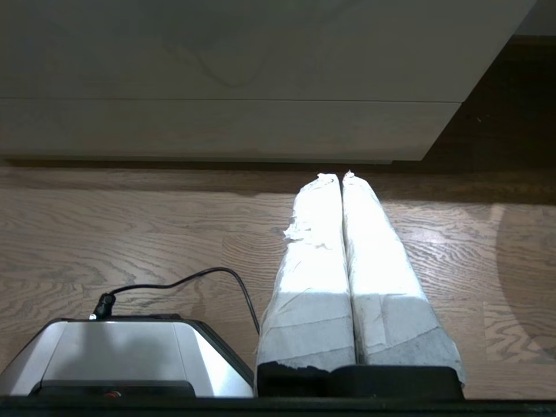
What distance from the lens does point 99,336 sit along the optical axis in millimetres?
609

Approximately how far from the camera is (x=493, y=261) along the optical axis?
794 millimetres

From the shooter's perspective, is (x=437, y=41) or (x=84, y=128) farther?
(x=84, y=128)

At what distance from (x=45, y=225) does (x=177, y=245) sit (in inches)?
13.31

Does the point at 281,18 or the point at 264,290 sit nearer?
the point at 281,18

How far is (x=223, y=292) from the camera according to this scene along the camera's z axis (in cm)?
85.3

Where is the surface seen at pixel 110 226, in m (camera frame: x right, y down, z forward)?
(-0.401, 0.044, 0.926)

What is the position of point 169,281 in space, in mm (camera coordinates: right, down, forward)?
(-248, 168, 874)

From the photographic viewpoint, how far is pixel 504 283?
781mm

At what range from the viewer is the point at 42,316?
0.888 metres

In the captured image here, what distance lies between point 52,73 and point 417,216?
0.738 metres

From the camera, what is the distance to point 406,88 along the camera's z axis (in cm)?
53.3

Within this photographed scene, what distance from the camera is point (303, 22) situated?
424 millimetres

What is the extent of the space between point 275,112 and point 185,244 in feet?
1.368

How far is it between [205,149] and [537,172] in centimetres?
76.9

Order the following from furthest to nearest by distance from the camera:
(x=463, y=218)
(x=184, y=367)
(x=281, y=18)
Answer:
(x=463, y=218) > (x=184, y=367) > (x=281, y=18)

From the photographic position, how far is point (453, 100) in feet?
1.803

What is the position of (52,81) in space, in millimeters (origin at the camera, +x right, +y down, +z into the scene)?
(-338, -192, 584)

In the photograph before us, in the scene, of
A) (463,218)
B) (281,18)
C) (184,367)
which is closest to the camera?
(281,18)

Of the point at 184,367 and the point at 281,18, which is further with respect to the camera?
the point at 184,367

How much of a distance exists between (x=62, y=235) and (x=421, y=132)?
2.796 ft

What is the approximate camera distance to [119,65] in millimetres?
535

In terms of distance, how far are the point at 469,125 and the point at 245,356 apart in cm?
75.5
